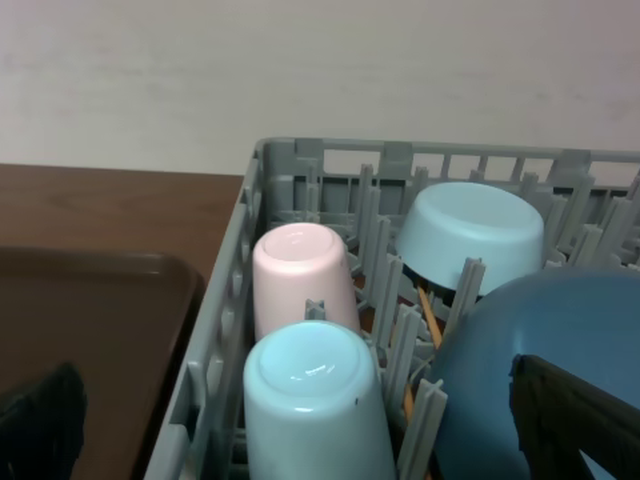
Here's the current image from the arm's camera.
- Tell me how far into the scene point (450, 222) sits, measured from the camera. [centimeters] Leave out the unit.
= 32.9
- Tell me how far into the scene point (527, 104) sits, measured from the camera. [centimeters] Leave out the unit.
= 55.6
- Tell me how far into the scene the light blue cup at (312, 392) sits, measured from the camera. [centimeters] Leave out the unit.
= 17.1
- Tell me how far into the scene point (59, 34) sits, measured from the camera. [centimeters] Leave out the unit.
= 52.5
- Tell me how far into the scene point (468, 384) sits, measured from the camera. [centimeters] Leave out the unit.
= 19.6
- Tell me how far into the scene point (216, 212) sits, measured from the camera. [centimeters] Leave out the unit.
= 51.8
